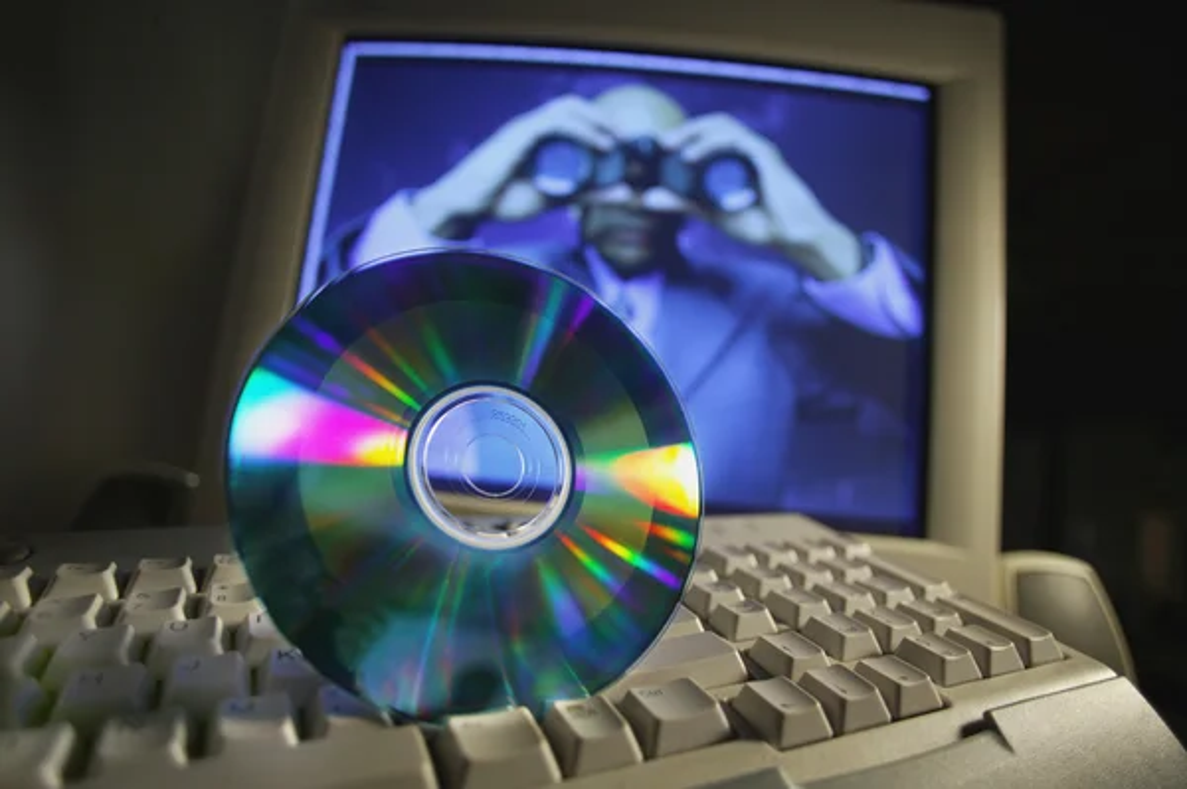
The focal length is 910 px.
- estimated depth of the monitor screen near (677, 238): 0.394 metres.
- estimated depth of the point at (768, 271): 0.398 metres.
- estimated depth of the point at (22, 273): 0.405 metres.
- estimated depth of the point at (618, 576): 0.233 metres.
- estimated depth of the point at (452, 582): 0.223 metres.
